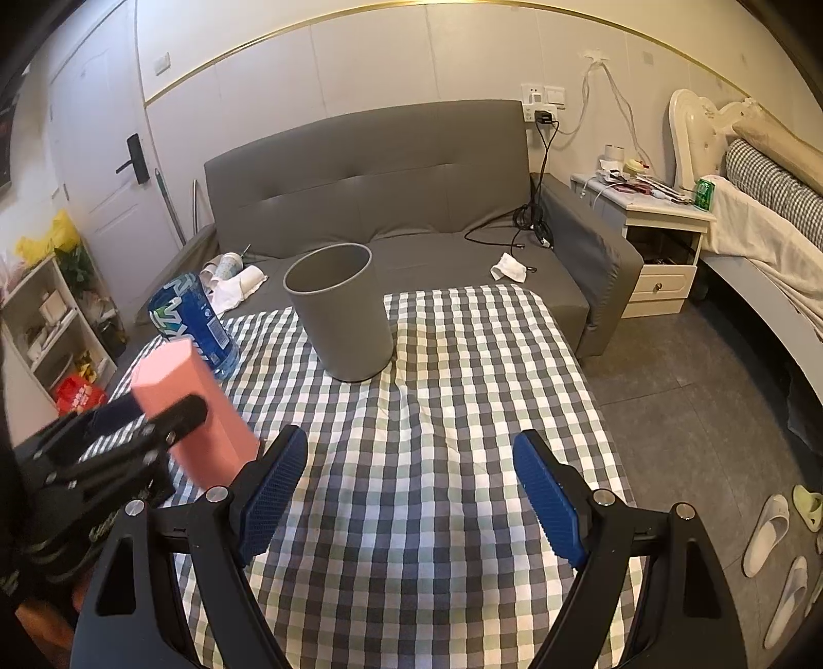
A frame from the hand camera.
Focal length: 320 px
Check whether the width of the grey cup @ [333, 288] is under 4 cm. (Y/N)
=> N
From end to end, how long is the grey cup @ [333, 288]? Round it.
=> 12 cm
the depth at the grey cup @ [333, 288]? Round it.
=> 20 cm
